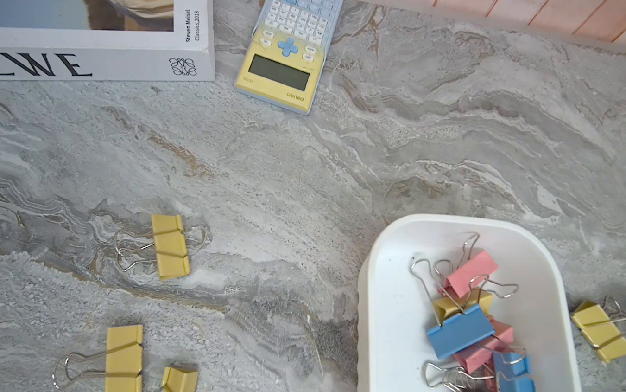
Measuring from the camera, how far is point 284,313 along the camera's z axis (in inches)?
10.43

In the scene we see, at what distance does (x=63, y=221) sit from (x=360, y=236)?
26.1 centimetres

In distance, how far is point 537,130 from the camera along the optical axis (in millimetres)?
369

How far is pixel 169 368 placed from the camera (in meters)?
0.232

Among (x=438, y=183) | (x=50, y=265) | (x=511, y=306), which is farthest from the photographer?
(x=438, y=183)

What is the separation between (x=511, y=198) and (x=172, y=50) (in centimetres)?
36.2

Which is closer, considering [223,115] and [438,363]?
[438,363]

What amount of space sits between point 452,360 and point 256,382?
0.174 meters

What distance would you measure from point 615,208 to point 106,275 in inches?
20.61

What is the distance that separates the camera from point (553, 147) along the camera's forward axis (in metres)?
0.365

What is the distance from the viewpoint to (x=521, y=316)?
26.4 centimetres

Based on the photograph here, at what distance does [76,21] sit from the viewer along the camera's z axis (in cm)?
27.8

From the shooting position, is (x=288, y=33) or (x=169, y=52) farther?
(x=288, y=33)

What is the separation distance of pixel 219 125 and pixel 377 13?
229 mm

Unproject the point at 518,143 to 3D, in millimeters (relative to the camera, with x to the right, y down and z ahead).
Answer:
(233, -54, 359)

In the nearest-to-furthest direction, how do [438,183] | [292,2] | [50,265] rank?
[50,265]
[438,183]
[292,2]

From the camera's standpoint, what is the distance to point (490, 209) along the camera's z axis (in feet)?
1.072

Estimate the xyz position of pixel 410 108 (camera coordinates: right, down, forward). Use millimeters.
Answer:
(107, -88, 351)

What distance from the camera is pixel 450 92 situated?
1.204 feet

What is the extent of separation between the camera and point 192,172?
0.293 m

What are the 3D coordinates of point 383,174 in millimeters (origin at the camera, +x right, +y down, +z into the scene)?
(72, -19, 322)

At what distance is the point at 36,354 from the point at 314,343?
216mm

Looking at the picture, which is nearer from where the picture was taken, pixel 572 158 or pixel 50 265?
pixel 50 265
